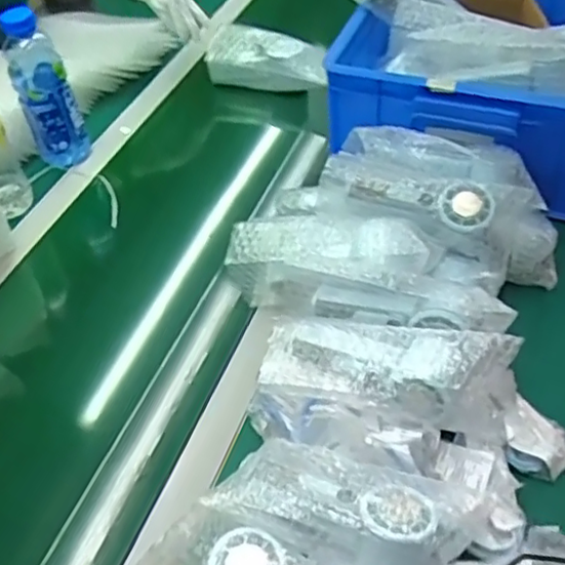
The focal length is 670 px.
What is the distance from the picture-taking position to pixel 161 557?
1.721ft

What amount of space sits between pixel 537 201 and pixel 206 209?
26.59 inches

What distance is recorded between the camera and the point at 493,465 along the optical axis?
56.3 cm

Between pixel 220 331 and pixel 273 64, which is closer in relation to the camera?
pixel 220 331

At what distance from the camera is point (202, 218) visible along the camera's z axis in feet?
4.11

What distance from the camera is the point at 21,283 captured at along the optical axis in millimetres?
852

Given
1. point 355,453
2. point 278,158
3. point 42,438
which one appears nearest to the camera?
point 355,453

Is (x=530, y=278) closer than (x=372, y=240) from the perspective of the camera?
No

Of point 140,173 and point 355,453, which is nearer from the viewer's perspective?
point 355,453

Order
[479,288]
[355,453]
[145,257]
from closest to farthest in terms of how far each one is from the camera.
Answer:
[355,453] < [479,288] < [145,257]

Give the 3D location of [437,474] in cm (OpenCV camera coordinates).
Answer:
(13.0, 16.0, 56.5)

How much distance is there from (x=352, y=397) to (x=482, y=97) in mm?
364

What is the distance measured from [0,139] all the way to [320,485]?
1.825ft

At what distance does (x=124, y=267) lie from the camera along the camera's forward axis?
1.28 meters

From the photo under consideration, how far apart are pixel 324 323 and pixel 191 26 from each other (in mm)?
594

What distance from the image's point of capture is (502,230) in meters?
0.71

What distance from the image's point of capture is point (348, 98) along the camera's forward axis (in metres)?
0.79

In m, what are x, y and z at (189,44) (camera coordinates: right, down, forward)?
(-0.143, -0.364, 1.011)

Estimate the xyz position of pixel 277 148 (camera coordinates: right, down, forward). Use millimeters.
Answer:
(-9, -223, 1101)

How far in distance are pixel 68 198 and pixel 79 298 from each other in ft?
0.67

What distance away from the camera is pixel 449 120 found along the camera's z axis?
2.458ft

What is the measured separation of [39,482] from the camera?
96.0cm

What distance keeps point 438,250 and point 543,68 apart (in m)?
0.22
